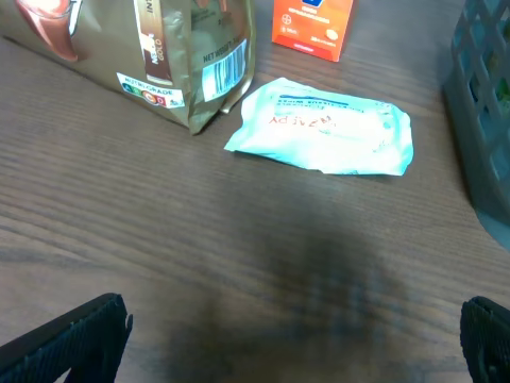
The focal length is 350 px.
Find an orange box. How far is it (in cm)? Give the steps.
Location: (312, 25)
Opposite edges: (272, 30), (349, 30)
Apparent span = 349 - 272 = 77 px
Actual span ≈ 7.1 cm
Distance = focal length * actual span / apparent span = 350 * 7.1 / 77 = 32.3 cm
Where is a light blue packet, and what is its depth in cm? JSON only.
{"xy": [322, 126], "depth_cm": 23.4}
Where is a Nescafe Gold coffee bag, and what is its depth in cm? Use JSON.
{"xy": [133, 43], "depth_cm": 20.4}
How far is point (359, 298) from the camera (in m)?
0.201
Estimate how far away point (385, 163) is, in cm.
23.3
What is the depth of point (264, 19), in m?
0.354
